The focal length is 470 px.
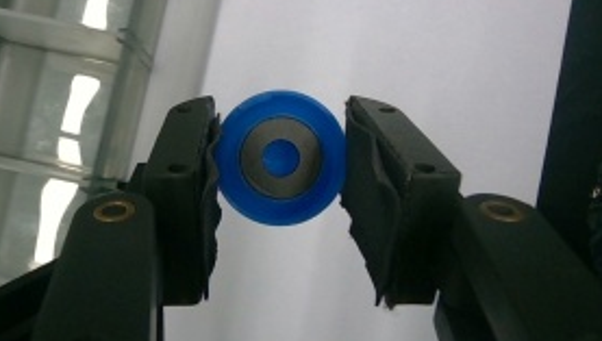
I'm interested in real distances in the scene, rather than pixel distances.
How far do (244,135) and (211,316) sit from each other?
0.370 feet

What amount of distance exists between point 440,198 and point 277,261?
0.12m

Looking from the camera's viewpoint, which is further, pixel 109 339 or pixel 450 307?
pixel 450 307

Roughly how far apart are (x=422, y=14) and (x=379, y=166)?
5.00 inches

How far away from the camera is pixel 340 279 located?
187mm

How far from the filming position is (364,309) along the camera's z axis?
0.19 metres

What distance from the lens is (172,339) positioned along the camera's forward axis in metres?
0.18

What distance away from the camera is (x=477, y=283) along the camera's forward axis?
69 millimetres

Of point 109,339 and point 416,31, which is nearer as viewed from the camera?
point 109,339

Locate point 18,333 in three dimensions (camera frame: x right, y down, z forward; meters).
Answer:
(-0.040, 0.023, 0.063)

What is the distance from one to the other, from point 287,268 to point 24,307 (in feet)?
0.41

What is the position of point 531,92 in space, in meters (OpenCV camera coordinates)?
(0.090, -0.031, 0.195)

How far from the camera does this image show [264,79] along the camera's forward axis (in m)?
0.19

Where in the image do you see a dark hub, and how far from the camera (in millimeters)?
(279, 157), 95 millimeters

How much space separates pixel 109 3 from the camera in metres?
0.18

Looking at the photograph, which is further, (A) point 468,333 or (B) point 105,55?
(B) point 105,55

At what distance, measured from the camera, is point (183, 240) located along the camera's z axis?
79 mm

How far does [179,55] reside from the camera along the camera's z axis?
18.6 centimetres
